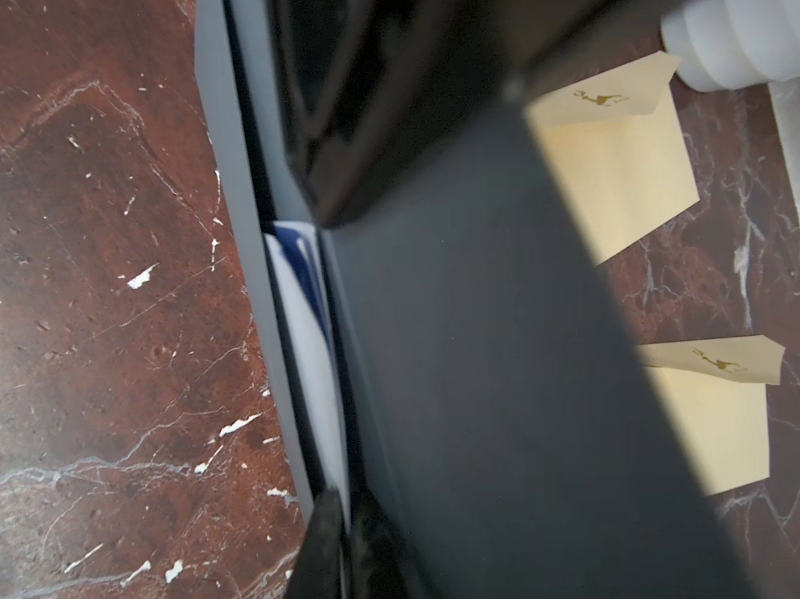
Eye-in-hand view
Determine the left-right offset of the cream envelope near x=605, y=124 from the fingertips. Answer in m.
For the cream envelope near x=605, y=124: 0.18m right.

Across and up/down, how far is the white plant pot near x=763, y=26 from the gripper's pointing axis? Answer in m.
Move the gripper 0.26m right and 0.11m up.

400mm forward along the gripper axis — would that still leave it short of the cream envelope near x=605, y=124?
nope

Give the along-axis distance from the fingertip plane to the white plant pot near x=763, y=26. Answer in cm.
23cm ahead.

